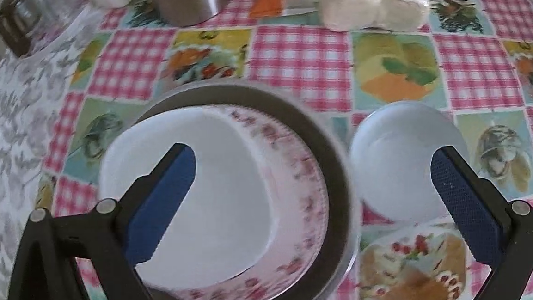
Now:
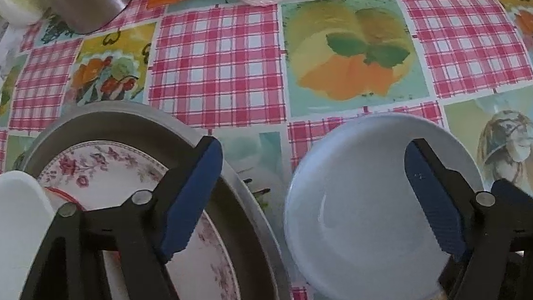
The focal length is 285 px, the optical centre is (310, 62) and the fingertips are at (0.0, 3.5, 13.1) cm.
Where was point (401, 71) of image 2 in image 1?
[429, 88]
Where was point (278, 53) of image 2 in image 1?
[348, 66]
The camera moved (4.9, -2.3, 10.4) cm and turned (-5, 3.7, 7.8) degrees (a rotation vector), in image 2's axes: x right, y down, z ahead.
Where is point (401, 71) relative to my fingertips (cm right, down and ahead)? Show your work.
Match in image 1: (429, 88)
Lens distortion: small
Corrected for the turn = (429, 88) rotated by (5, -3.7, -7.8) degrees = (408, 48)
Parallax in y = 48 − 71 = -23 px
Pixels from centre = 48 − 62 = -14 px
Depth = (focal length × move down − pixels from centre × move ahead) / parallax = (285 × (-2.3) − (-14) × 10.4) / (-23) = (-655.5 − (-145.6)) / (-23) = -509.9 / (-23) = 22.2 cm
Right of the camera ≈ 7.3 cm
Down from the camera ≈ 0.7 cm
Offset = (right, down, depth) − fingertips = (7.3, 0.7, 22.2) − (0.0, 3.5, 13.1) = (7.3, -2.8, 9.1) cm
Is that point where the fingertips would close? no
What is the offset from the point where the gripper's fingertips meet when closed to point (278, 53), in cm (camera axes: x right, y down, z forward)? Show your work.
Match in image 1: (348, 66)
Lens distortion: small
Corrected for the turn = (348, 66) rotated by (5, -3.7, -7.8) degrees = (328, 37)
Parallax in x = 328 − 278 = 50 px
Pixels from centre = 328 − 310 = 18 px
Depth = (focal length × move right − pixels from centre × move ahead) / parallax = (285 × 4.9 − 18 × 10.4) / 50 = (1396.5 − 187.2) / 50 = 1209.3 / 50 = 24.2 cm
Right of the camera = (x − centre x) × depth / focal length = (278 − 310) × 24.2 / 285 = -2.7 cm
Down from the camera = (y − centre y) × depth / focal length = (53 − 62) × 24.2 / 285 = -0.8 cm
Offset = (right, down, depth) − fingertips = (-2.7, -0.8, 24.2) − (0.0, 3.5, 13.1) = (-2.7, -4.3, 11.1) cm
Is that point where the fingertips would close? no
